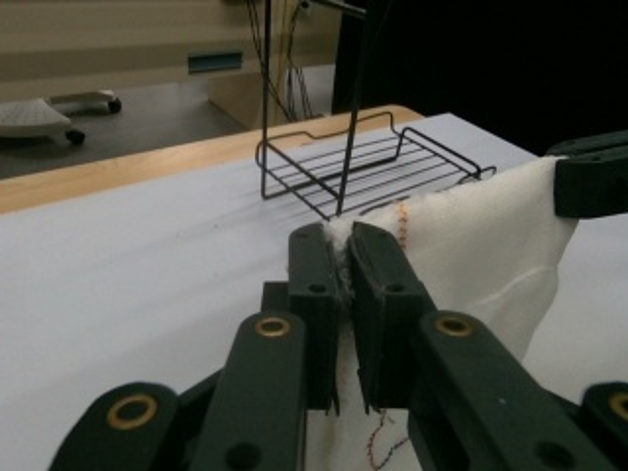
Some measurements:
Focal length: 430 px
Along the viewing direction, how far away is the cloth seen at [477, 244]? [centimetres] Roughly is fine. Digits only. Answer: 14
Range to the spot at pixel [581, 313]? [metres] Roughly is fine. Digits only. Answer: 0.36
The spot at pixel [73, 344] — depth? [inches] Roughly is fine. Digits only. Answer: 10
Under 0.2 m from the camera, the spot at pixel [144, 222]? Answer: No
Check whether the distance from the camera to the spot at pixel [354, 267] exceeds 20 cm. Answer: No
